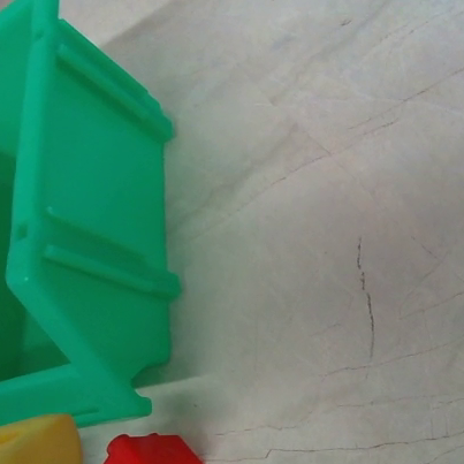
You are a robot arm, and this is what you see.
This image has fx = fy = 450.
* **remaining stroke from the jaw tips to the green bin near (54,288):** 5.7cm.
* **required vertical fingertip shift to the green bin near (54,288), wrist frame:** Up: 0.3cm.
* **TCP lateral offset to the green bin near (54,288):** Left: 7.9cm.
